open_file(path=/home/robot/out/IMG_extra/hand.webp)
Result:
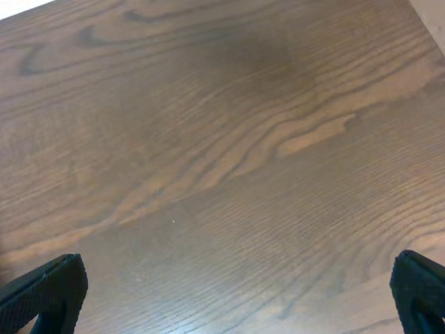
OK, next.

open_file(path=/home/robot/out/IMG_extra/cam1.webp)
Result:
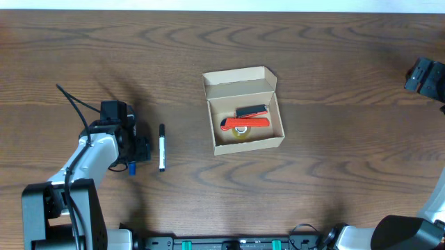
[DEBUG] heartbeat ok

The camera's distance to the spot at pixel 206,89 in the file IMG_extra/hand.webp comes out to 41.4 centimetres.
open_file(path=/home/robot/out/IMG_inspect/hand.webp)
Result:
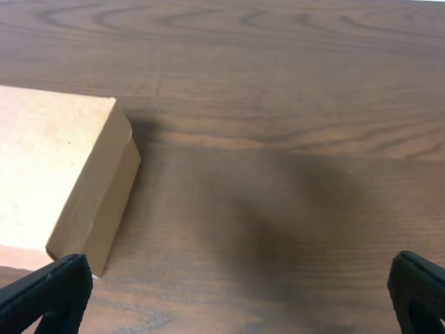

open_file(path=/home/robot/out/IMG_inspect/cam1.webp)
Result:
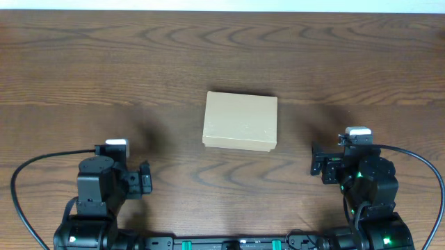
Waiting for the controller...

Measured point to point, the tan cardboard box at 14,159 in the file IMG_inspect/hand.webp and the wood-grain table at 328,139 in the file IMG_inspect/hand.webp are 31.8 centimetres apart.
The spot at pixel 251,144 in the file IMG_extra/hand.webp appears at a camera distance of 39.5 centimetres.
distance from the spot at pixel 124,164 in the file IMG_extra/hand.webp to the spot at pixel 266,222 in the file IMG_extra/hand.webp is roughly 19.8 centimetres
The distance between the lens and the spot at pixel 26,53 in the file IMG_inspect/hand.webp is 44.3 centimetres.
